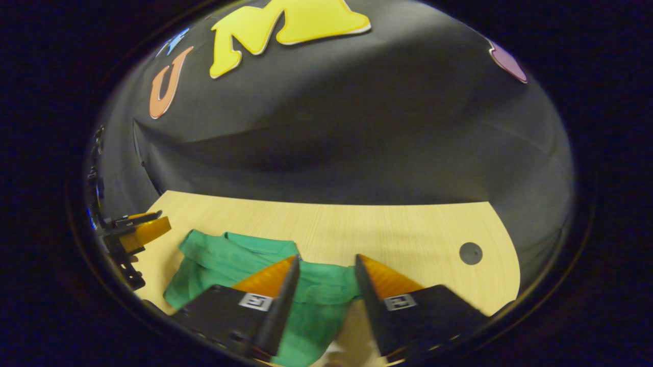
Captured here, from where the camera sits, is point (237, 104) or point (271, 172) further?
point (271, 172)

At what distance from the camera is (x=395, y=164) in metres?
0.261

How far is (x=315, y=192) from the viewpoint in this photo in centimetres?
34.9

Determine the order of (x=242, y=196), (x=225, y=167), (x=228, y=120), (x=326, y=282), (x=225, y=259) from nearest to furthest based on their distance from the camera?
(x=326, y=282) → (x=225, y=259) → (x=228, y=120) → (x=225, y=167) → (x=242, y=196)

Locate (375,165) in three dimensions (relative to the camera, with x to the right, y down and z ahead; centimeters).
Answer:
(8.3, -4.4, 27.2)

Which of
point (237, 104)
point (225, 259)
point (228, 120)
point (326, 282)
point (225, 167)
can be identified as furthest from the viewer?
point (225, 167)

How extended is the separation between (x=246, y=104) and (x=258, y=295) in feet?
1.040

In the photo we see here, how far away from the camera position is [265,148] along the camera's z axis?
0.298 m

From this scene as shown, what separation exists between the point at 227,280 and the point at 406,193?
0.360 metres

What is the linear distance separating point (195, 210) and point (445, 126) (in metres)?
0.579

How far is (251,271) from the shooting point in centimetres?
19.2

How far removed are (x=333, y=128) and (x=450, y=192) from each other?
10.43 inches

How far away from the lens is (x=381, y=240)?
23.4 cm

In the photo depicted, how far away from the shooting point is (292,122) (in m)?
0.249

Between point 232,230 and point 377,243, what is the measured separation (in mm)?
265

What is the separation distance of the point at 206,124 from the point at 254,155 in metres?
0.169

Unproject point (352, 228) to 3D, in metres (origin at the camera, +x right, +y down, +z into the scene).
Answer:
(0.041, 0.077, 0.261)

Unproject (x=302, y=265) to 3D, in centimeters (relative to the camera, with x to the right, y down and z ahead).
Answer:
(-3.5, 12.5, 20.6)

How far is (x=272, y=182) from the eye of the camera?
360 mm

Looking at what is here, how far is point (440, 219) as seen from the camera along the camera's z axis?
0.807ft

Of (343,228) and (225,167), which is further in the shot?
(225,167)

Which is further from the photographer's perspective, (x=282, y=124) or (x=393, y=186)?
(x=393, y=186)

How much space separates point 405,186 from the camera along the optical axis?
11.17 inches
